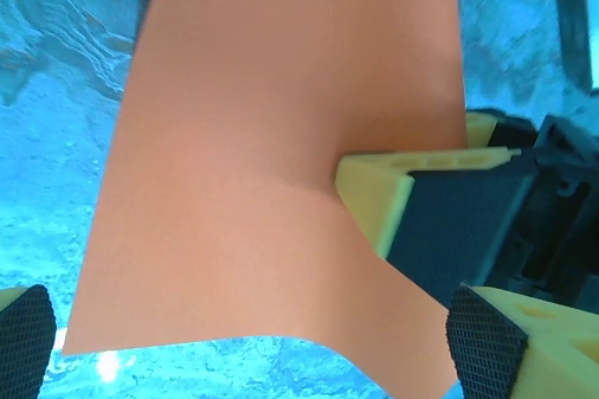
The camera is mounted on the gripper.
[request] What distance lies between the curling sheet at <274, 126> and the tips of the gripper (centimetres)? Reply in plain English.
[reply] The distance separating the curling sheet at <274, 126> from the fingertips is 10.0 centimetres.
